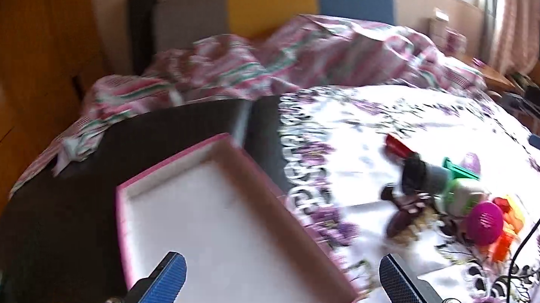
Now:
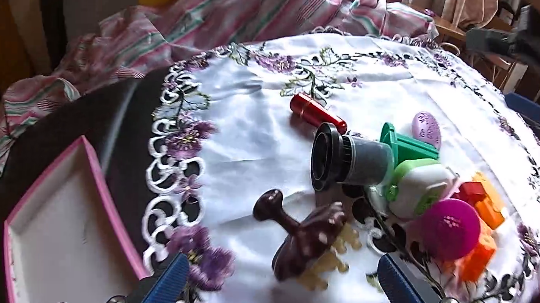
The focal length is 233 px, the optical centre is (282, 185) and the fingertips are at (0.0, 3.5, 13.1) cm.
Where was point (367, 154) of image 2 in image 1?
[435, 173]
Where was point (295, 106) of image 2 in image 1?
[385, 141]
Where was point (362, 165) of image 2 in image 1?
[432, 180]
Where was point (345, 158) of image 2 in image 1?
[422, 175]
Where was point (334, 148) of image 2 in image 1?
[418, 167]
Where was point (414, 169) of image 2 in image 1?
[463, 182]
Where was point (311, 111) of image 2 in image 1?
[397, 145]
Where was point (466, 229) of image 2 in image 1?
[495, 223]
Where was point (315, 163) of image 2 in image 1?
[404, 177]
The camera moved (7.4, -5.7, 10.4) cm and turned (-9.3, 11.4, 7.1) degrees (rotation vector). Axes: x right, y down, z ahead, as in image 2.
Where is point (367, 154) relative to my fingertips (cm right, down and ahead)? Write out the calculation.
In image 1: (435, 173)
Lens distortion: too large to triangulate
Depth ~ 18.3 cm
Right of the camera ~ 7.0 cm
Down from the camera ~ -2.5 cm
From the fingertips = (right, down, depth) - fingertips = (7.0, -2.5, 18.3) - (0.0, 3.5, 13.1) = (7.0, -6.0, 5.2) cm
Between the fingers? no
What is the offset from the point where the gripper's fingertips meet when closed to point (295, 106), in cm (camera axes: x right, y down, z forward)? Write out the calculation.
In image 1: (385, 141)
Lens distortion: too large to triangulate
Depth ~ 25.5 cm
Right of the camera ~ 1.5 cm
Down from the camera ~ -9.0 cm
From the fingertips = (right, down, depth) - fingertips = (1.5, -9.0, 25.5) - (0.0, 3.5, 13.1) = (1.5, -12.5, 12.4) cm
Between the fingers? no
